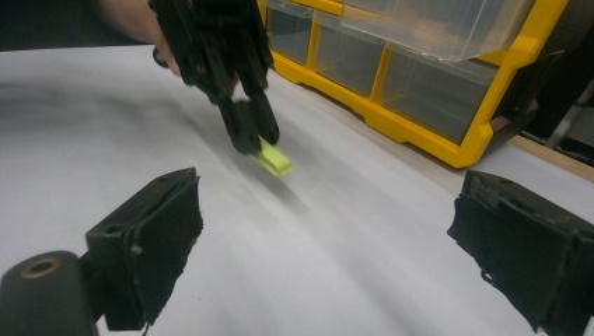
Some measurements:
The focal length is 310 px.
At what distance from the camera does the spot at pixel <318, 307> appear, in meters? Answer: It's roughly 0.178 meters from the lens.
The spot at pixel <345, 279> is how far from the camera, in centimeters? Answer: 19.5 centimeters or so.
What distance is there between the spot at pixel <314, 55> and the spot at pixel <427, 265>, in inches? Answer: I get 12.7 inches.
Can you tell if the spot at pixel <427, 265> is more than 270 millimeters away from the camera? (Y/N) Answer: N
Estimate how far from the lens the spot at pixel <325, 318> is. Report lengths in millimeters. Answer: It's roughly 173 millimeters from the lens.
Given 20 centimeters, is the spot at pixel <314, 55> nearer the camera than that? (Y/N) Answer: N
